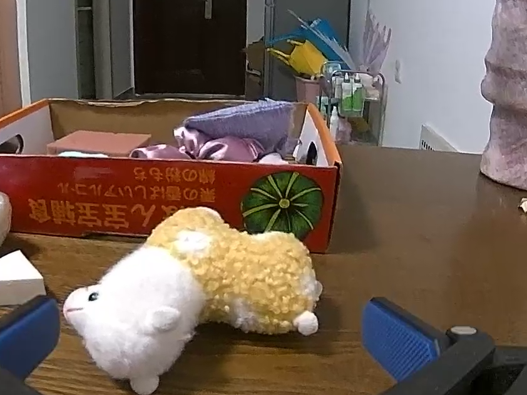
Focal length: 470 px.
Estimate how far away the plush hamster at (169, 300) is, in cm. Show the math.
Physical size ≈ 12.9 cm
Opposite edges: (78, 334), (307, 249)
Size in pixels = √((307 - 78)² + (334 - 249)²) = 244 px
Distance from the camera = focal length × physical size / size in pixels = 470 × 12.9 / 244 = 24.8 cm
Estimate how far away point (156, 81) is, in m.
4.927
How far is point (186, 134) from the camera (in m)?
0.412
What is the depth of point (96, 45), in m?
3.986
